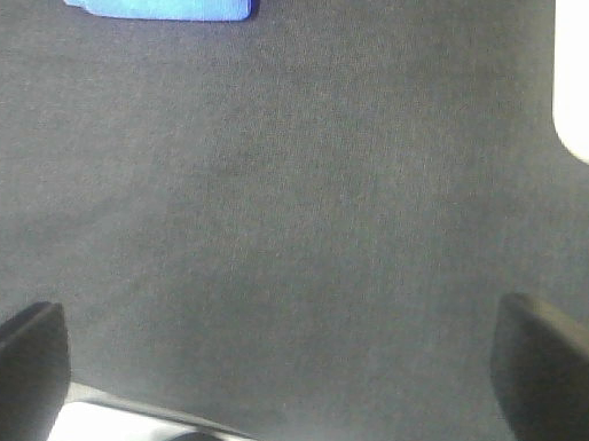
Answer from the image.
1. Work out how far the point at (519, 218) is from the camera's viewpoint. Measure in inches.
approx. 14.5 in
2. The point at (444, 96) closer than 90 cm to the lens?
yes
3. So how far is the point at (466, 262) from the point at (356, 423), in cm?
approx. 12.7 cm
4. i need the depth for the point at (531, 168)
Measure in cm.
approx. 36.7 cm
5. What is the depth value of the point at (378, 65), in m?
approx. 0.394 m
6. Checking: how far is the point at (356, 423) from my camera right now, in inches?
approx. 15.2 in
